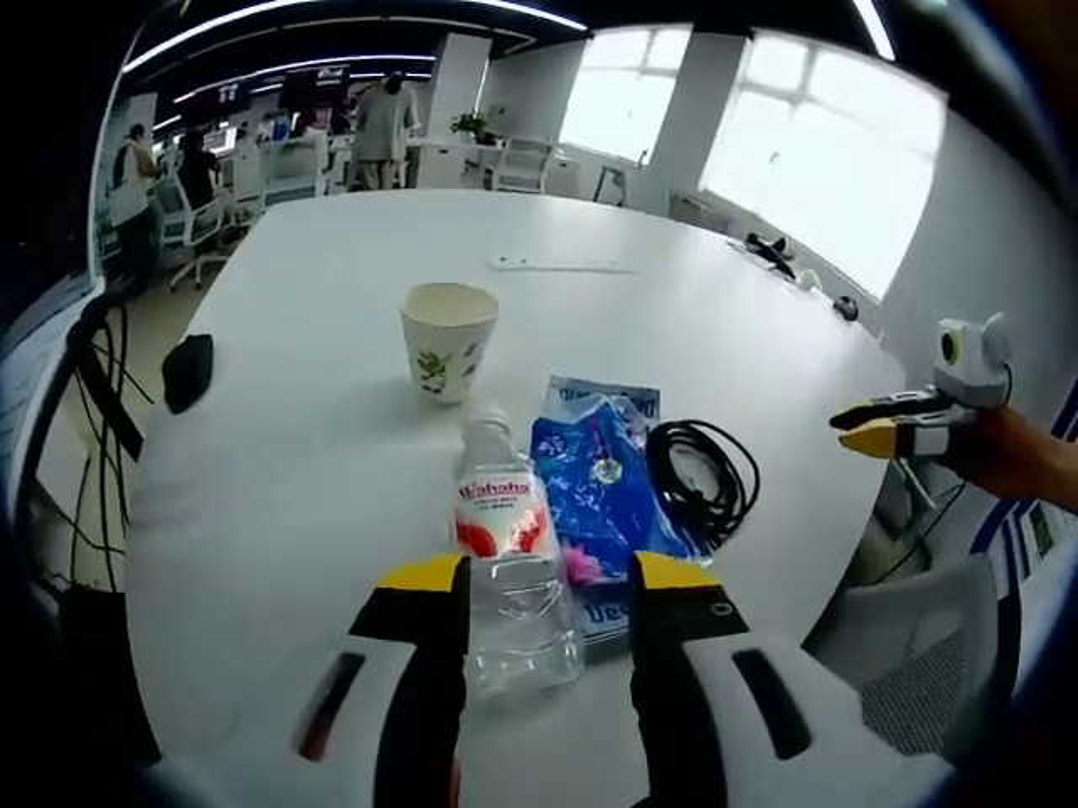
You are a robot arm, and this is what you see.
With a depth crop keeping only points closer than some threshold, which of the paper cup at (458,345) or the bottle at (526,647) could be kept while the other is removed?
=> the bottle
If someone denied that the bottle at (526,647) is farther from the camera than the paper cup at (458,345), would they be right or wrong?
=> right
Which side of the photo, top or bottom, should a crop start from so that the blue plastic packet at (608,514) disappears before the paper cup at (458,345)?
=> bottom
